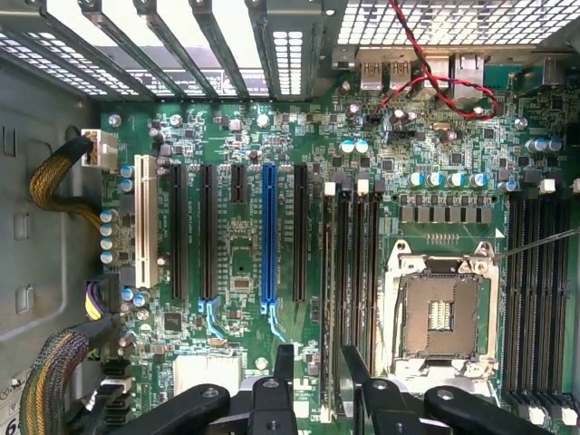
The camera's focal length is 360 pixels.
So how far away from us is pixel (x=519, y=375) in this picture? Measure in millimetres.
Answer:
Maybe 242 mm.
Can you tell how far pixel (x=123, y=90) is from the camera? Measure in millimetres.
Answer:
It's about 219 mm away.
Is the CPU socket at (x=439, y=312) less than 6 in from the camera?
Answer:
no
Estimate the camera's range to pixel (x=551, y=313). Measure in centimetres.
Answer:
About 24 cm.
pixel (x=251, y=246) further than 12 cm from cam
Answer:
yes
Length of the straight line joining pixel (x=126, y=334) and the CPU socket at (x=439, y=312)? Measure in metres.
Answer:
Approximately 0.22 m.
